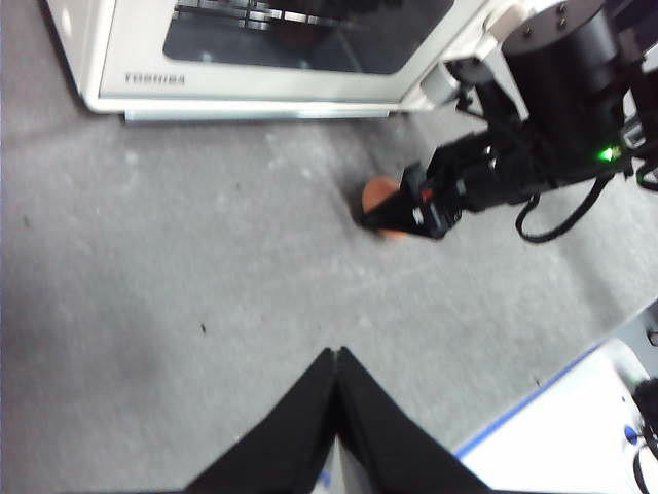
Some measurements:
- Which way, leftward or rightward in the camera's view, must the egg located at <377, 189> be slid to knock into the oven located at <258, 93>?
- Leftward
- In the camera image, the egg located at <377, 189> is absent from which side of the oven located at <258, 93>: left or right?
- Left
